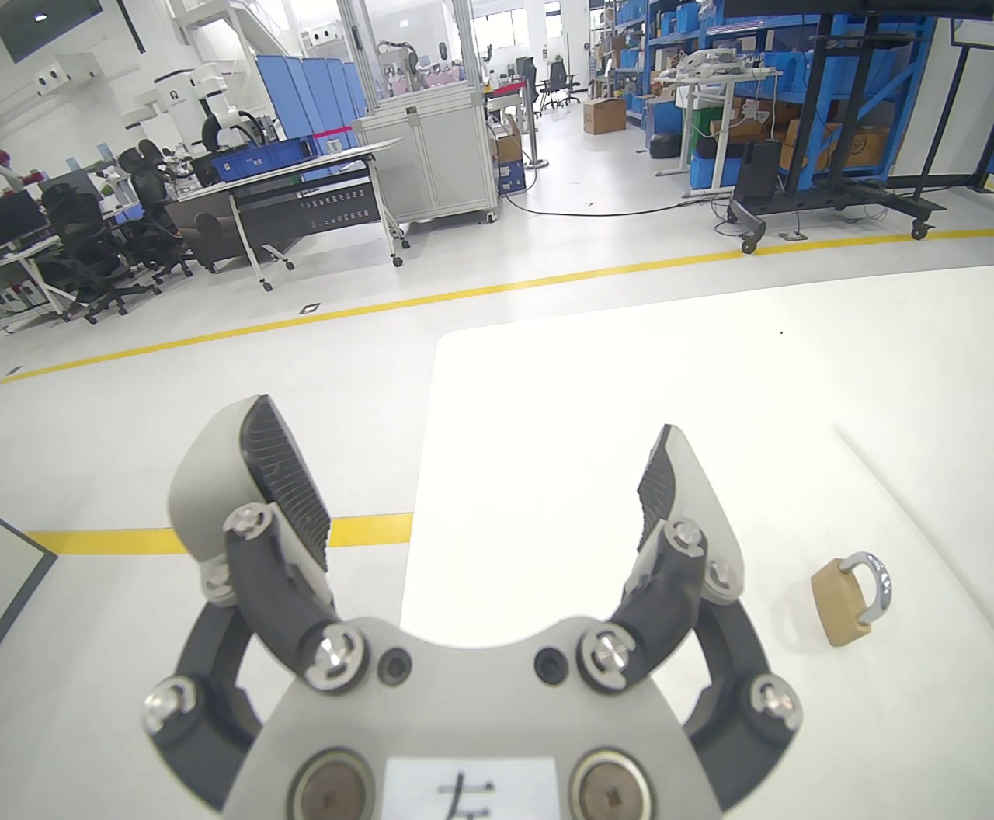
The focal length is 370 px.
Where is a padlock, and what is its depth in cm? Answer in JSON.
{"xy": [843, 613], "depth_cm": 20.1}
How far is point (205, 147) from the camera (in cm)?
223.6
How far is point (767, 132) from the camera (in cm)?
229.8
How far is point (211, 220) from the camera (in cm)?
250.2
